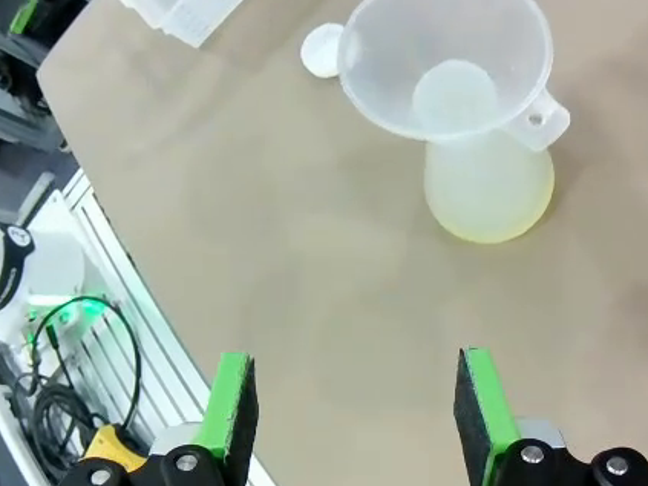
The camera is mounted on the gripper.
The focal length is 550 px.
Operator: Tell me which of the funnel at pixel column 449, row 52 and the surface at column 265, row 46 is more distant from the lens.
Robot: the surface at column 265, row 46
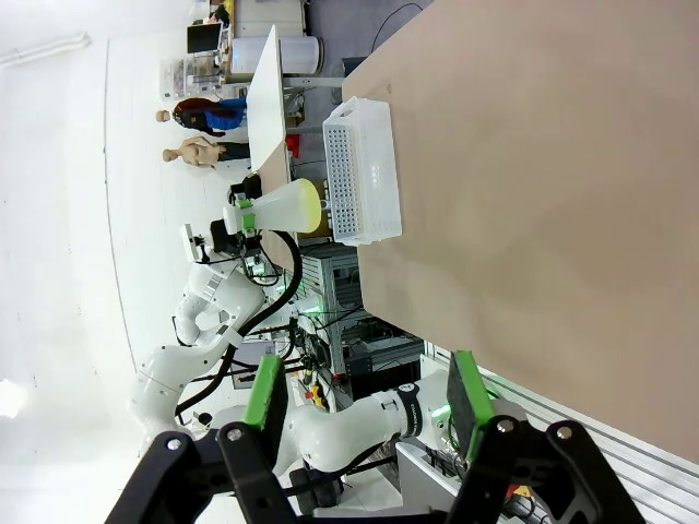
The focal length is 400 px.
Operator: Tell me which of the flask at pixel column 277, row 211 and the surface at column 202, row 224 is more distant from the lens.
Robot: the surface at column 202, row 224
